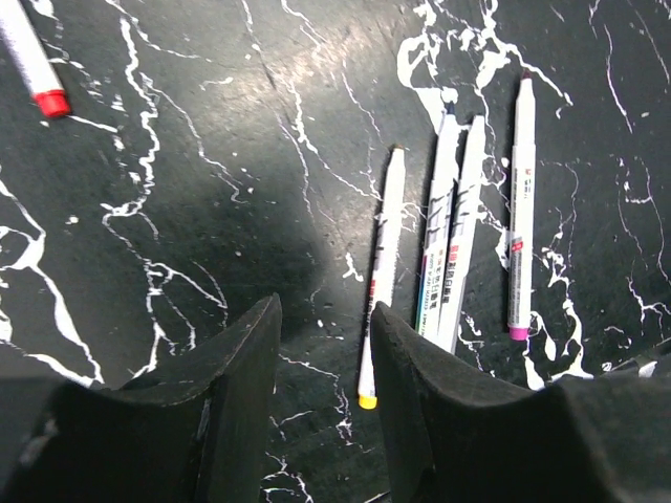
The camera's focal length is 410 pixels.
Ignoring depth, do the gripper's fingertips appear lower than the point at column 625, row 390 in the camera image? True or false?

false

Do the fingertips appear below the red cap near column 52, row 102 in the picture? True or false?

true

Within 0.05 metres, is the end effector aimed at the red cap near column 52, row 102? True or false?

false

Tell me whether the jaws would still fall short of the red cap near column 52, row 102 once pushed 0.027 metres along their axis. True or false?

true

